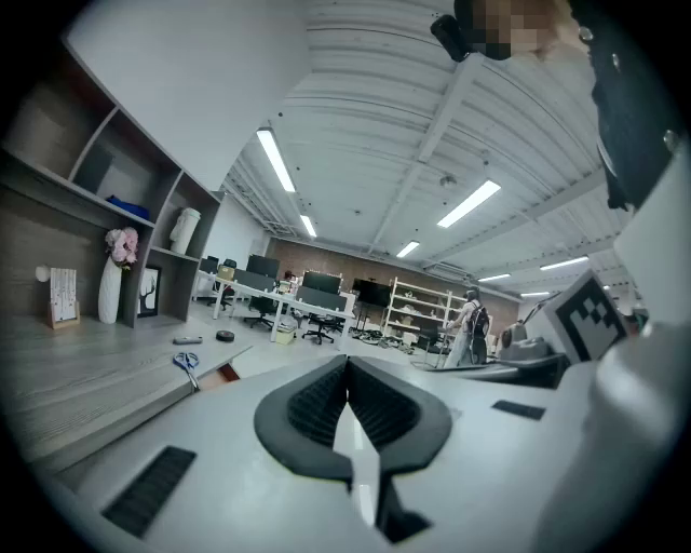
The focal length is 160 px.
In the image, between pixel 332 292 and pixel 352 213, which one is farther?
pixel 352 213

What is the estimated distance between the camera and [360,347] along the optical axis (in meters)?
3.463

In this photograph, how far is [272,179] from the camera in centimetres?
281.2

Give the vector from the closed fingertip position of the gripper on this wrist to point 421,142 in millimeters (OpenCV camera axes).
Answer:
(872, -1567, 1314)

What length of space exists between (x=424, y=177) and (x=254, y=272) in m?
3.115

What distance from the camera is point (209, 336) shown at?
0.508m

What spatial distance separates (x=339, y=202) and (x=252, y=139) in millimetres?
1983

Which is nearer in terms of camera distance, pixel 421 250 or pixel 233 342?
pixel 233 342

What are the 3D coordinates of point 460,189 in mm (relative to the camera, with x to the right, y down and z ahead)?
(1725, -1281, 1935)

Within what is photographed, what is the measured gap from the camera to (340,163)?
7.119 feet

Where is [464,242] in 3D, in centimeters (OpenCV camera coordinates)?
(287.2, -80.2, 330.3)

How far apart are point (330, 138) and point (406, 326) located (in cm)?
491.2

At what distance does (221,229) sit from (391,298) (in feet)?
16.666

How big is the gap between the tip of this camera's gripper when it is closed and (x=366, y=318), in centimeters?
508.5

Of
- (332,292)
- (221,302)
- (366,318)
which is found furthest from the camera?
(366,318)

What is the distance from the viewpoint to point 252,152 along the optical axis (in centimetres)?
210.4

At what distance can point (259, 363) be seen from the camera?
165.2 cm

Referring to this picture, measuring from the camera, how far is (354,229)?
434.0cm

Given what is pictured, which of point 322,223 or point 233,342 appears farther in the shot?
point 322,223

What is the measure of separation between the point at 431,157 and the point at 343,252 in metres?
3.583

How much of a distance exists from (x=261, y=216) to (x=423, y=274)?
5341 mm

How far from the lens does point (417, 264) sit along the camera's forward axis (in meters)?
4.949

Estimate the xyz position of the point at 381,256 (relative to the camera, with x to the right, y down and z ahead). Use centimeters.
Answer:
(118.7, -61.5, 495.8)

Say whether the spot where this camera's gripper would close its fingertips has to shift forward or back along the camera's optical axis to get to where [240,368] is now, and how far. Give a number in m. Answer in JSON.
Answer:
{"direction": "forward", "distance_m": 1.273}

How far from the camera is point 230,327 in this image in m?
2.375

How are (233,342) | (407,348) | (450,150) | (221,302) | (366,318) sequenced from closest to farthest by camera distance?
(233,342)
(450,150)
(221,302)
(407,348)
(366,318)

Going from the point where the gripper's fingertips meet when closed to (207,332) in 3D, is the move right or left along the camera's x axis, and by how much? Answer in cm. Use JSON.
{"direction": "left", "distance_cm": 56.1}
